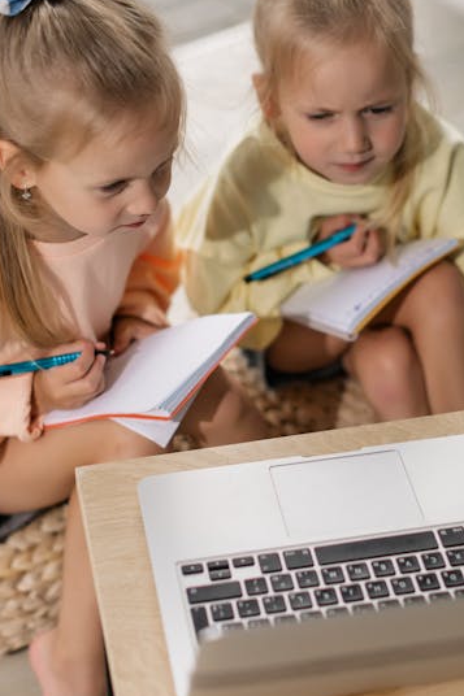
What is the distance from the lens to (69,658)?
134 centimetres

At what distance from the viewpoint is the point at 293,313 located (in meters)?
1.47

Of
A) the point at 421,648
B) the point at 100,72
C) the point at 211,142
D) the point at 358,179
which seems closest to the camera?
the point at 421,648

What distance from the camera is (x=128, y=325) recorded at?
139 centimetres

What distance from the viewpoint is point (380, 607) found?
95cm

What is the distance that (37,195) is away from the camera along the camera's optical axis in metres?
1.21

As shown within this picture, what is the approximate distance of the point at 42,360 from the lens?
4.15ft

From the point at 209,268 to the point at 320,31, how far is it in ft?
1.02

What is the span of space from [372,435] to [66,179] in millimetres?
369

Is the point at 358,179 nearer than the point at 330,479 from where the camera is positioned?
No

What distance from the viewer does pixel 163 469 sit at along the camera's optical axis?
3.57 ft

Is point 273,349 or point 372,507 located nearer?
point 372,507

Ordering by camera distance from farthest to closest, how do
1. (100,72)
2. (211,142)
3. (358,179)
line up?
1. (211,142)
2. (358,179)
3. (100,72)

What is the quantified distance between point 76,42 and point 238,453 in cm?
39

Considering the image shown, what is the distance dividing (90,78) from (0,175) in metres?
0.14

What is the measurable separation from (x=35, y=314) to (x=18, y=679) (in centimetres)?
48

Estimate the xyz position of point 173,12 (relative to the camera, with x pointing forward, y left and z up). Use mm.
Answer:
(2430, 115, 663)

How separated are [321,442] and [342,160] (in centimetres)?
38

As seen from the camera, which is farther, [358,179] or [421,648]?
[358,179]

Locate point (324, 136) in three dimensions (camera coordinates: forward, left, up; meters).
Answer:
(1.35, -0.10, 0.23)

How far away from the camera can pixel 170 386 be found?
1206mm

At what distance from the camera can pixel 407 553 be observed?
39.7 inches

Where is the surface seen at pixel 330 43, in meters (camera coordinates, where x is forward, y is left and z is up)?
(1.29, -0.10, 0.32)
